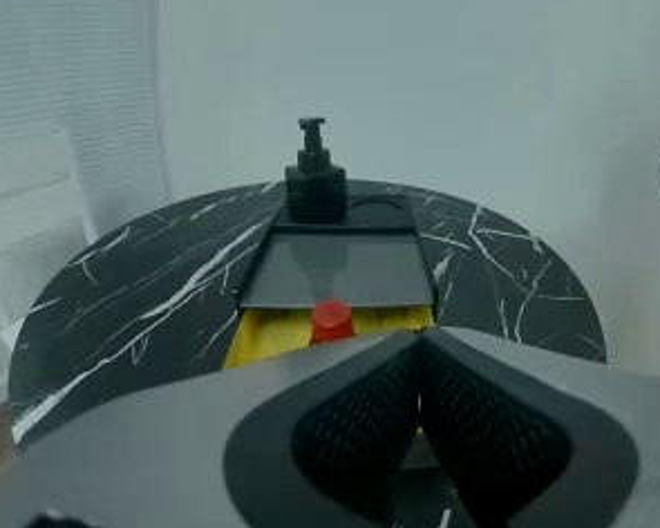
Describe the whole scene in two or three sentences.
A round black table with white marble-like veins stands near a pale wall, with window blinds off to the left. On the table is a dark tray-like box with a yellow section at the front, a red object in that section and a black pump bottle at the back. The dark jaws of a gripper fill much of the foreground.

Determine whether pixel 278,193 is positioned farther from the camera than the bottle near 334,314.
yes

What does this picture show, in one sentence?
It shows a gripper facing a black marble-patterned table that holds a black pump bottle, a dark box with a yellow section, and a red object.

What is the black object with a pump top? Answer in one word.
Bottle

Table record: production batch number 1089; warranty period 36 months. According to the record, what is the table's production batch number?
The table's production batch number is 1089.

